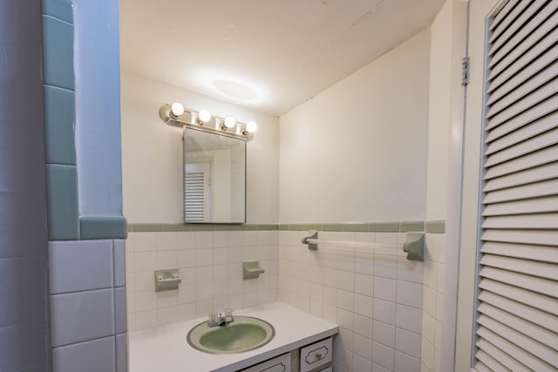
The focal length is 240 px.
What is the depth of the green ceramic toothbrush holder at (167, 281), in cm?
134.3
